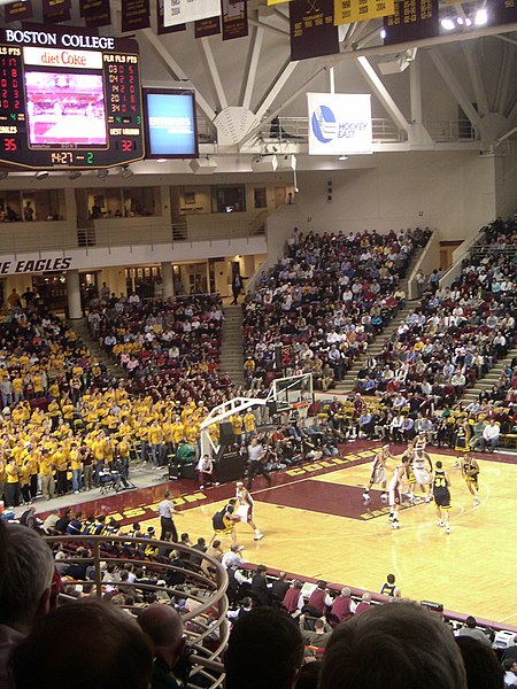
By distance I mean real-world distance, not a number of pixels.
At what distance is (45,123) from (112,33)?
17.1 ft

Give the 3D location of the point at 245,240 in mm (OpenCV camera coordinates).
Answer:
(-563, -4434, 42812)

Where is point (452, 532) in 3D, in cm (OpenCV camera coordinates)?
(384, 373, 1994)

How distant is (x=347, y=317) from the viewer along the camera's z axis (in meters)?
37.3

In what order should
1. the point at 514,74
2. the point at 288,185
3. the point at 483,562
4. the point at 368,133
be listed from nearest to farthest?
the point at 483,562 → the point at 368,133 → the point at 514,74 → the point at 288,185

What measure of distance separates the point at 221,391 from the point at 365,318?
7.50 m

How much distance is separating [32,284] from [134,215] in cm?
534

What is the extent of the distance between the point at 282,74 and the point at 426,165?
38.9ft

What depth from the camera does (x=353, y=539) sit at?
19.9 metres

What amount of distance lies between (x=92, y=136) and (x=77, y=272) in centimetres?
1376

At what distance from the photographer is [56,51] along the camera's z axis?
24688 millimetres

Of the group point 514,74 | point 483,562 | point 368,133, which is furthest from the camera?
point 514,74

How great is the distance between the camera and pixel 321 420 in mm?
28969

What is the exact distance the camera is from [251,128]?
32.3m

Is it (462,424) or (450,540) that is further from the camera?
(462,424)

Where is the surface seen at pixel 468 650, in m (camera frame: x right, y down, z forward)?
(0.55, 0.81, 2.65)

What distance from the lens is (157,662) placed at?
3.02 metres

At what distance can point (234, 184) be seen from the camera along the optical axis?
153 feet

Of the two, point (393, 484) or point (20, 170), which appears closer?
point (393, 484)

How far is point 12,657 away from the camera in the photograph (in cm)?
225

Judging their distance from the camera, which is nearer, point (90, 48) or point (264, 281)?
point (90, 48)

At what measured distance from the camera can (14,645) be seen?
238 centimetres

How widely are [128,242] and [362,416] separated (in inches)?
646
